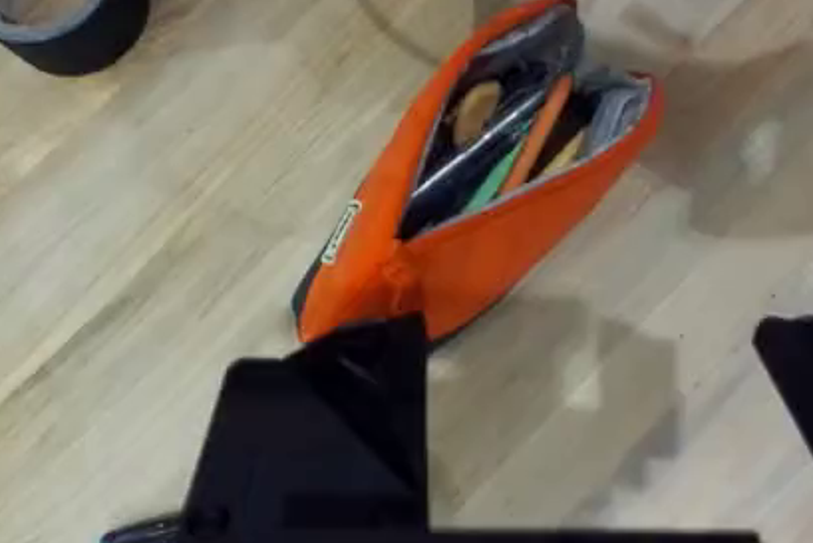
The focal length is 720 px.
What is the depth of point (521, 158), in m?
0.396
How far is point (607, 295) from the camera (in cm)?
42.2
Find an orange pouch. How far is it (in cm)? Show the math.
Position in the image: (440, 273)
Edge pixels: (398, 129), (533, 264)
Size in the image = √((533 - 398)² + (264 - 129)²) = 191 px
Physical size ≈ 9.6 cm
Distance = focal length × physical size / size in the image = 720 × 9.6 / 191 = 36.2 cm
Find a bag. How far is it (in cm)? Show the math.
Position in the image: (454, 180)
Edge pixels: (398, 129), (533, 264)
Size in the image = √((533 - 398)² + (264 - 129)²) = 191 px
Physical size ≈ 9.6 cm
Distance = focal length × physical size / size in the image = 720 × 9.6 / 191 = 36.2 cm
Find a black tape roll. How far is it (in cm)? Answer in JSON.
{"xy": [72, 44], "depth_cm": 40.6}
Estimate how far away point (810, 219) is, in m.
0.426
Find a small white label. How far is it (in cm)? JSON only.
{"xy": [356, 203], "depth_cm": 37.0}
